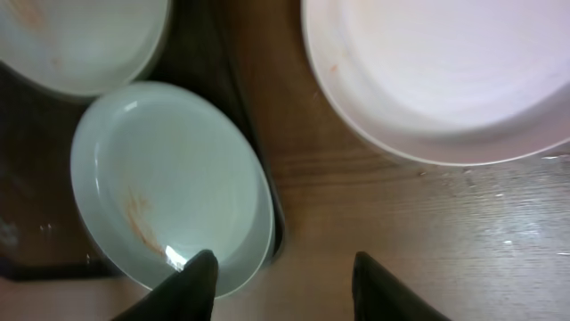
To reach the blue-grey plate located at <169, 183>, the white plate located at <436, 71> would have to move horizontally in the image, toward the left.
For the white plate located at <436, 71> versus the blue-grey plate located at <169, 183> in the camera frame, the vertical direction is up.
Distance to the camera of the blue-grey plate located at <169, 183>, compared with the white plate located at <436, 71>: farther.
